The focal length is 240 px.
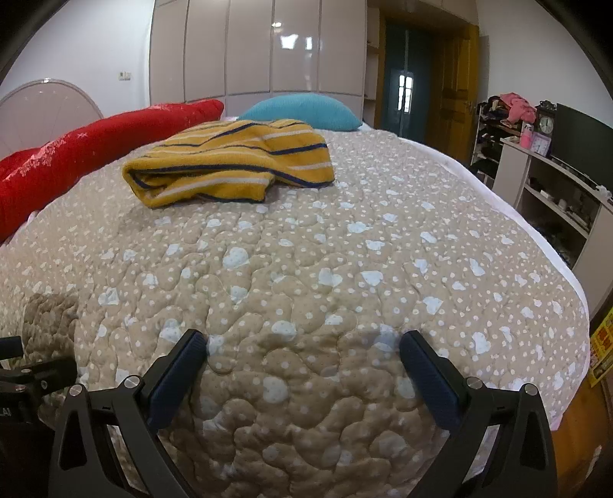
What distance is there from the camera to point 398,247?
0.549ft

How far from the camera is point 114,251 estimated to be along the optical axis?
15.5 centimetres

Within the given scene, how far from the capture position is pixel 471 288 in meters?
0.133

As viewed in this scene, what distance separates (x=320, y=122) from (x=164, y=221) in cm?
72.7

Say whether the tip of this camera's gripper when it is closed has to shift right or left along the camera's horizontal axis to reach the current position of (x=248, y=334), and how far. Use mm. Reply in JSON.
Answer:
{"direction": "left", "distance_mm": 29}

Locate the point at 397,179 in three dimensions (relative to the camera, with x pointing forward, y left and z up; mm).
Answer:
(303, -136, 119)

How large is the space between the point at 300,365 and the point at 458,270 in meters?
0.131

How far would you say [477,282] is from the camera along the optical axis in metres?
0.138

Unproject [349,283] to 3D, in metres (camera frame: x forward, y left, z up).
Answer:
(0.139, -0.028, -0.013)

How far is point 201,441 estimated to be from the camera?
0.077 m

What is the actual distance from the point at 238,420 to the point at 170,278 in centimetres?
9.8

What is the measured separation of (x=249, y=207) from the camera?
8.35 inches

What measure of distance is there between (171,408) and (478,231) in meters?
0.283

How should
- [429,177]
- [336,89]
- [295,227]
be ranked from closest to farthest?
1. [295,227]
2. [429,177]
3. [336,89]

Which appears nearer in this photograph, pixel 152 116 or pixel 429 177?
pixel 429 177

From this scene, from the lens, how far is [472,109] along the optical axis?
5.510 feet

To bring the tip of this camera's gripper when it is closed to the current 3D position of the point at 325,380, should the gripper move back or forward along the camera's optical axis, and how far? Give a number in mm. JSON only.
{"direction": "back", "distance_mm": 31}

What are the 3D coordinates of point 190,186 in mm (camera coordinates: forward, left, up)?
(204, 110, 74)

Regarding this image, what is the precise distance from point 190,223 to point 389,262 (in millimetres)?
164

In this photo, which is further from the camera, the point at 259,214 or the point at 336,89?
the point at 336,89

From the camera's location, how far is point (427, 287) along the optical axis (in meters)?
0.134

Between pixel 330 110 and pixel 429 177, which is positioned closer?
pixel 429 177

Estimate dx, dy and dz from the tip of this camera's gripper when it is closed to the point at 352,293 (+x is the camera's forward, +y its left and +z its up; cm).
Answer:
(0.3, -2.8, 1.8)

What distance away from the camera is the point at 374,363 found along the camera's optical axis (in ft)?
0.338

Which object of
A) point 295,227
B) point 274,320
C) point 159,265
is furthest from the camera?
point 295,227

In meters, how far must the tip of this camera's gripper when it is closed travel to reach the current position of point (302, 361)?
0.027

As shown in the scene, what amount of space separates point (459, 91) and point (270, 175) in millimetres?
3209
